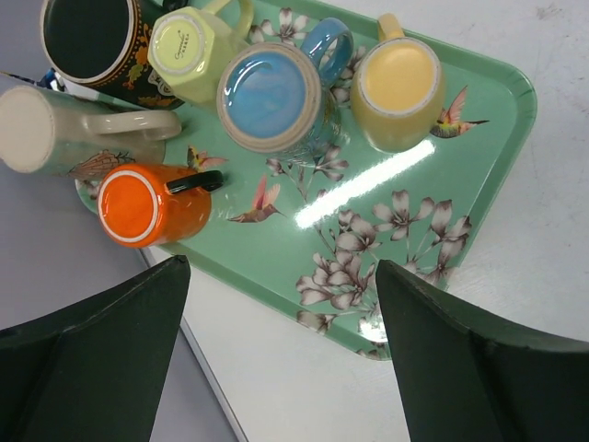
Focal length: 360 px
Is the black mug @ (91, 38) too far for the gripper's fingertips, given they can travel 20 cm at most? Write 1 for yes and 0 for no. 1
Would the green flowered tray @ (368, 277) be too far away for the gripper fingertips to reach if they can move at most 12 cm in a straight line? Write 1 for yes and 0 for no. 1
